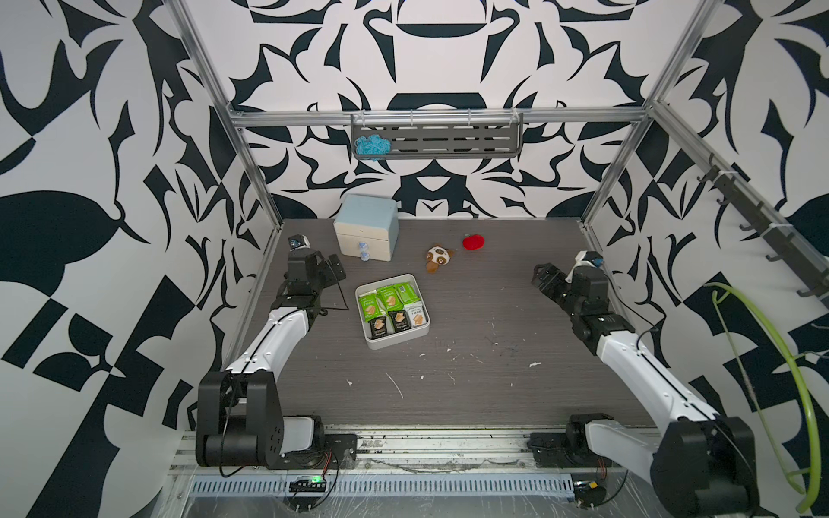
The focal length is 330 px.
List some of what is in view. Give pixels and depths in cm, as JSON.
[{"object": "blue crochet item", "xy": [376, 147], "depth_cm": 92.0}, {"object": "red plush heart", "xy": [472, 242], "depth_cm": 114.1}, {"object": "brown white plush toy", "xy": [438, 255], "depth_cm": 108.0}]
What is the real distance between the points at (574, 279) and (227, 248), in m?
0.928
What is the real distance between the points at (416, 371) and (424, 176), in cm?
62.1
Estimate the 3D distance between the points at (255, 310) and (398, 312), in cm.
43.6
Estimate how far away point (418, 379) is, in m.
0.863
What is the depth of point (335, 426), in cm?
80.2
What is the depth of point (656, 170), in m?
0.914
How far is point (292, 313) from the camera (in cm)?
59.1
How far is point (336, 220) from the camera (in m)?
1.006
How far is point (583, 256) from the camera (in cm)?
76.2
